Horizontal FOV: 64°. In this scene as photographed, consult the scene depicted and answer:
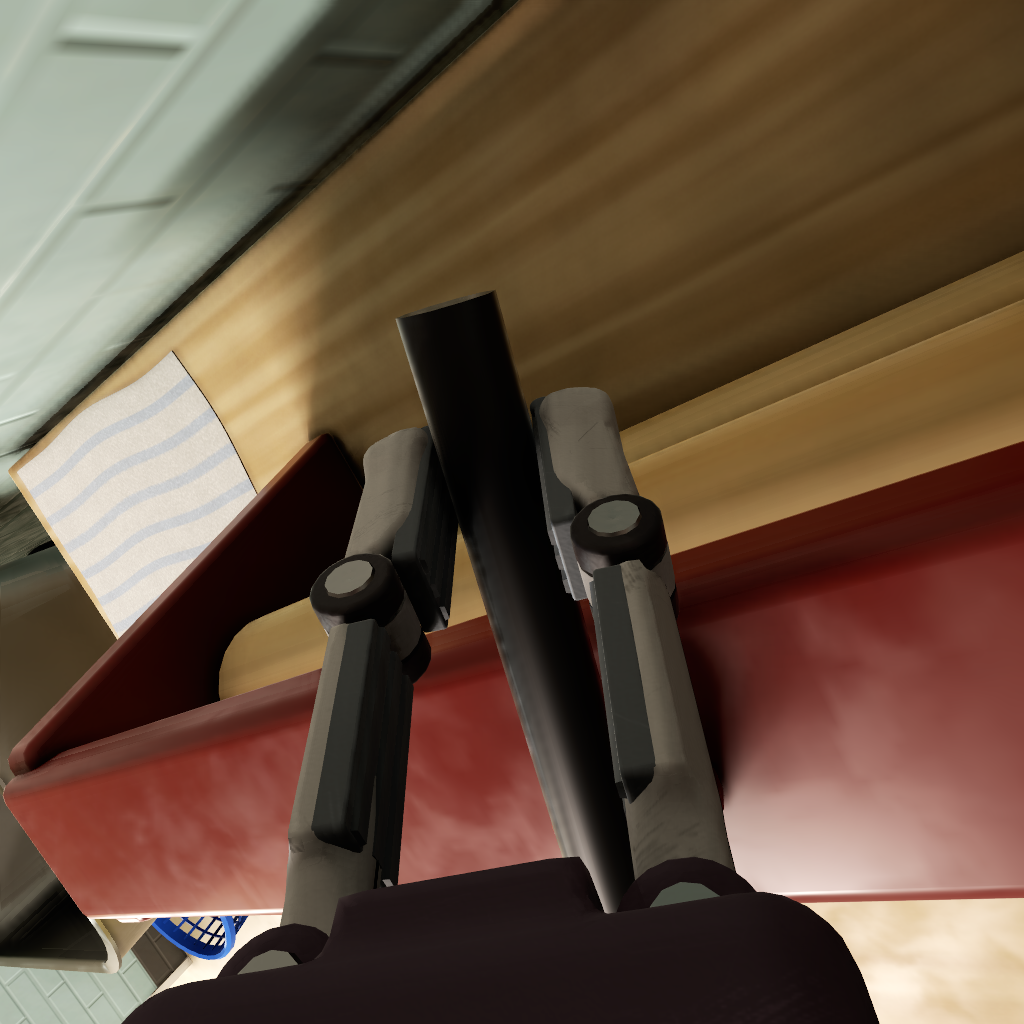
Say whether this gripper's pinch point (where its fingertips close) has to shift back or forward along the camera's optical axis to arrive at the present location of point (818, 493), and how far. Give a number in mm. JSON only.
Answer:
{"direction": "forward", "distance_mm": 103}

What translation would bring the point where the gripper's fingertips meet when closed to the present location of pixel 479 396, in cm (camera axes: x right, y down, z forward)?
(-0.2, -1.6, -0.6)

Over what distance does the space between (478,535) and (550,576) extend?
0.014 m

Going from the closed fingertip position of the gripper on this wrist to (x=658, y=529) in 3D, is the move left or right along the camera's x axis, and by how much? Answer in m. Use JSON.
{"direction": "right", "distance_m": 0.021}

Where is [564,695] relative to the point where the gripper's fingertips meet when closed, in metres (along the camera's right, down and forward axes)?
(0.011, 0.033, 0.010)

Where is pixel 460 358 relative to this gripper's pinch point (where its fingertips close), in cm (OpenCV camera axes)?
(-0.5, -2.1, -0.8)

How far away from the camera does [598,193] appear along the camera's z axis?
417mm

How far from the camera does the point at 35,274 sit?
1.440 ft

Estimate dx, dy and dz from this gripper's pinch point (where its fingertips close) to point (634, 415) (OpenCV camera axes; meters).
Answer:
(0.071, -0.052, 0.327)

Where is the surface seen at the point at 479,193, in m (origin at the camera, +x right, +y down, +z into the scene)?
(-0.018, -0.174, 0.448)

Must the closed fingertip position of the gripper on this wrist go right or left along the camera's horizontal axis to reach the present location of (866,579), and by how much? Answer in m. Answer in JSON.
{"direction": "right", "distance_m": 0.063}

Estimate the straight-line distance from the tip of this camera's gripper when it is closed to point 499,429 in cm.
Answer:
1.2

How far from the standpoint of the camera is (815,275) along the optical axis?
384 mm

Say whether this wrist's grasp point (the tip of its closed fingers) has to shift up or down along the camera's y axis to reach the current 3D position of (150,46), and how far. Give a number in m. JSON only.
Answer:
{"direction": "up", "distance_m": 0.170}

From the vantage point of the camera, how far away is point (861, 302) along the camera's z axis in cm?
37.9

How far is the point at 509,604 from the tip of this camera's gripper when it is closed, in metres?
0.018

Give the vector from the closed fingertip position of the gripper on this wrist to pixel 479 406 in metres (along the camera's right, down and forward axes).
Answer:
(-0.002, -0.014, -0.006)

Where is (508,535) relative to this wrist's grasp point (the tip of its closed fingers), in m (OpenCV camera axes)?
(0.002, 0.005, 0.000)

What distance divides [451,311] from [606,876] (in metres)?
0.105
